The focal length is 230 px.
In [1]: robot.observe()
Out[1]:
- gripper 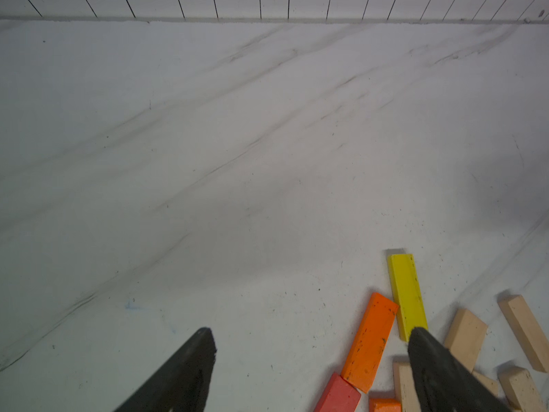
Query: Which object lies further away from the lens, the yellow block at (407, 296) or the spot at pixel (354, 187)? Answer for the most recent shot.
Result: the spot at pixel (354, 187)
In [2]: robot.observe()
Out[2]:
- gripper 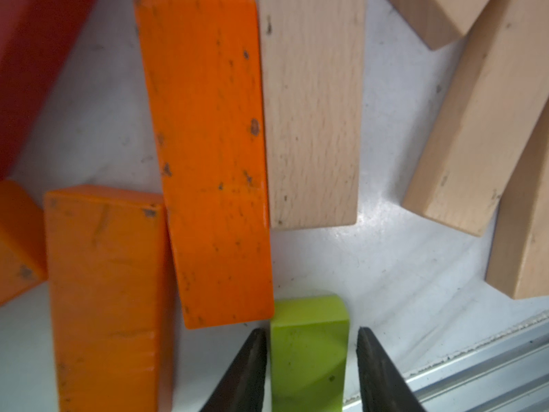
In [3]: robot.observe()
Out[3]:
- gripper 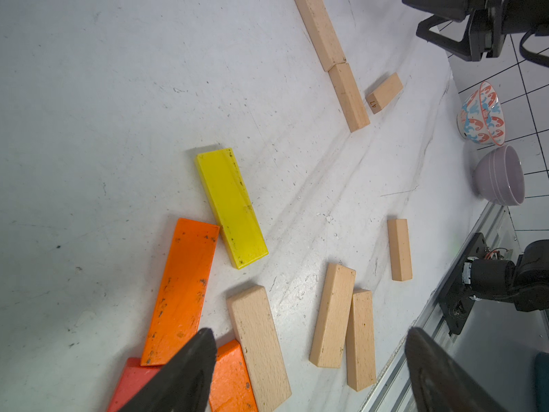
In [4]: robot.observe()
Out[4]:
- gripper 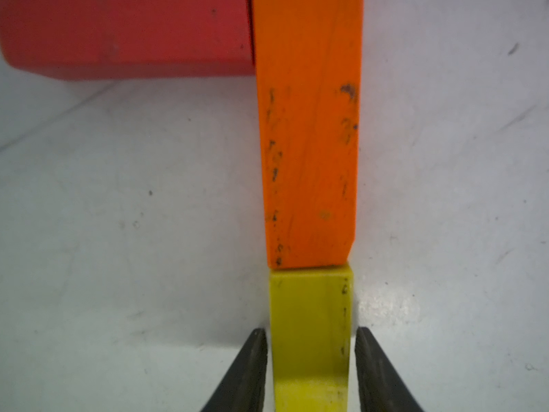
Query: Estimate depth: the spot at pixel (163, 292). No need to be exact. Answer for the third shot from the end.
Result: 7 cm
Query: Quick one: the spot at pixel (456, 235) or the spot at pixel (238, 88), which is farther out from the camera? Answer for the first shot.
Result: the spot at pixel (238, 88)
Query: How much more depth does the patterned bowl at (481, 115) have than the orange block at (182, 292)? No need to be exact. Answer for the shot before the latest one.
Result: 21 cm
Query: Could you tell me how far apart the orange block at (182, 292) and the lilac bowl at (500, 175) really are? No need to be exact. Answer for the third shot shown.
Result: 54 cm
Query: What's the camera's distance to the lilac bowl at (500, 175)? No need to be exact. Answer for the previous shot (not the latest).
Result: 38 cm
